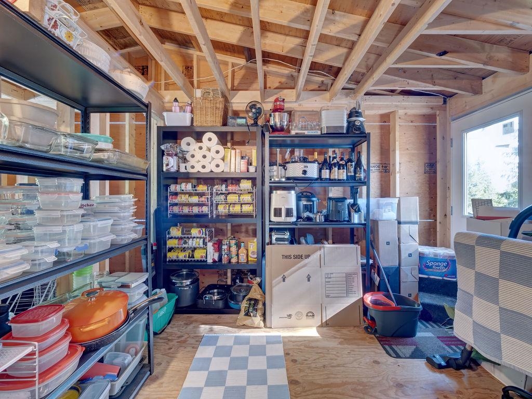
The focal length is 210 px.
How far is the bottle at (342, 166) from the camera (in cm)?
217.0
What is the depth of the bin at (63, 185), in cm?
94.1
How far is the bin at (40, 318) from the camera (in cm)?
88.2
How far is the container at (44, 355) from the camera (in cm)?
86.2
